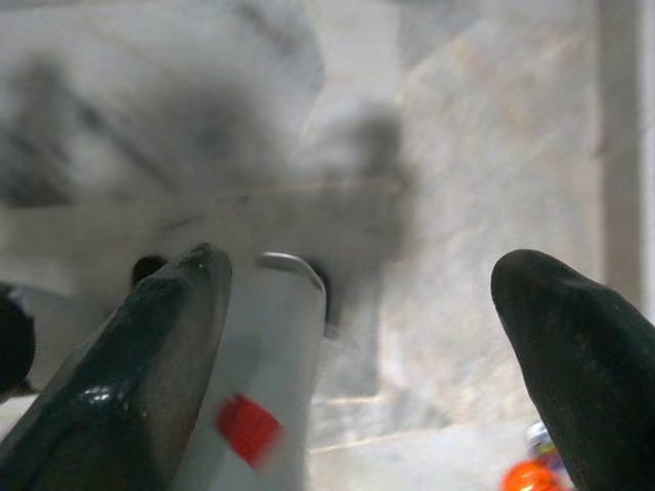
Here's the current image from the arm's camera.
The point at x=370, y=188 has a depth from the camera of 62.1 cm.
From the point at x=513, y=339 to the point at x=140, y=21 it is 71.4 cm.
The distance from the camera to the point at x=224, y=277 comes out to 9.8 cm.
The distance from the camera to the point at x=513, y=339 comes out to 9.4 cm.
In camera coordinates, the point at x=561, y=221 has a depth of 61.7 cm.
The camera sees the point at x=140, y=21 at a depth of 62.8 cm.
